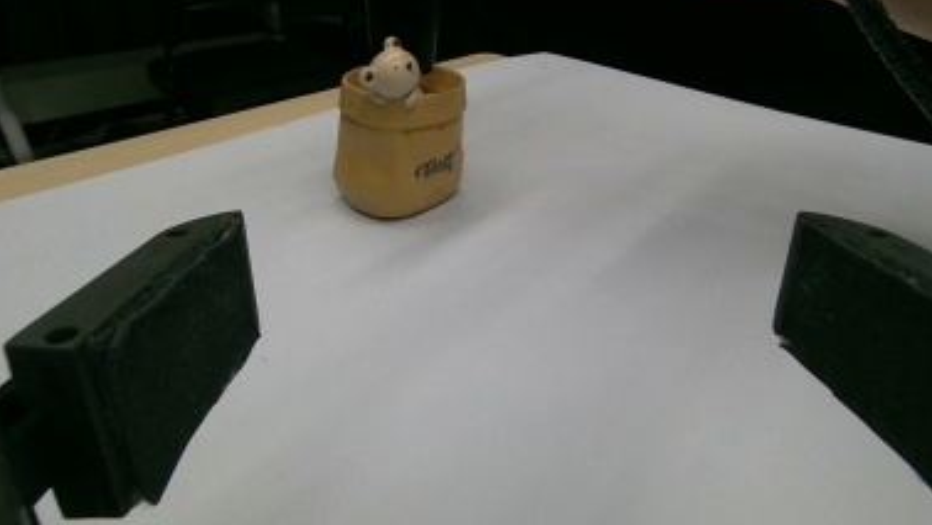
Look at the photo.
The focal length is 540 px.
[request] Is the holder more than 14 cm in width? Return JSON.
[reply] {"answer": false}
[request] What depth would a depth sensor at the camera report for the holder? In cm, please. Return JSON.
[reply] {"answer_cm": 31.0}
